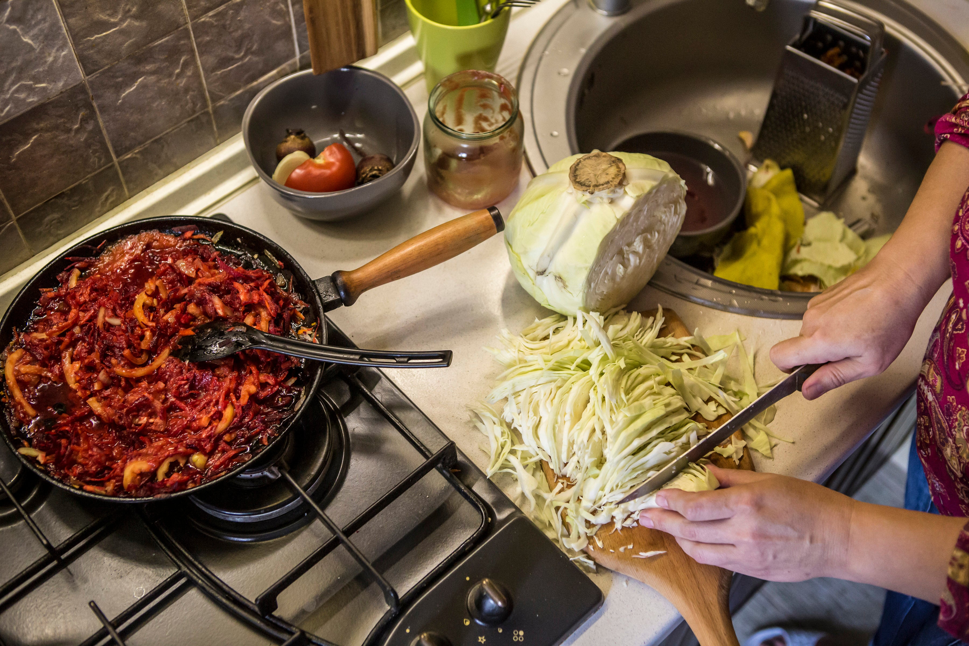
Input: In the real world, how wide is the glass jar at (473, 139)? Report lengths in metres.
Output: 0.091m
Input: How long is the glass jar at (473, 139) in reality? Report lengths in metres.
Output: 0.129m
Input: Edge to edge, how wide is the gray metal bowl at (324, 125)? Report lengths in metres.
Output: 0.170m
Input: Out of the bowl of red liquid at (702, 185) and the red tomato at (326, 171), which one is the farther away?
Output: the bowl of red liquid
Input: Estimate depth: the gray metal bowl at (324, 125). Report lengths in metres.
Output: 0.934m
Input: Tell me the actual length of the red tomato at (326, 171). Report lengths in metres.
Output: 0.065m
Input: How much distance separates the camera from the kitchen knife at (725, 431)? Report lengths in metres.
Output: 0.729m
